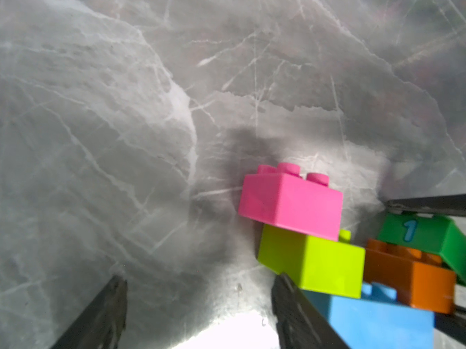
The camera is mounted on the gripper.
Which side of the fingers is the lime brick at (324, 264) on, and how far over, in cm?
Estimate: 4.7 cm right.

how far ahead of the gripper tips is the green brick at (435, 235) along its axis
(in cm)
About 2.3 cm.

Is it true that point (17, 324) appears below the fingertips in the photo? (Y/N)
Y.

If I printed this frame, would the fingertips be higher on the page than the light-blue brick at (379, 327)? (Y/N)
Y.

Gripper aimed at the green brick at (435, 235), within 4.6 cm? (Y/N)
N

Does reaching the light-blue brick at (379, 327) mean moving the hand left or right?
right

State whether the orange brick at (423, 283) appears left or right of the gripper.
Pretty sure it's right.

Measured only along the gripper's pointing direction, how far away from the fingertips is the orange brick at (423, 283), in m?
0.006 m.

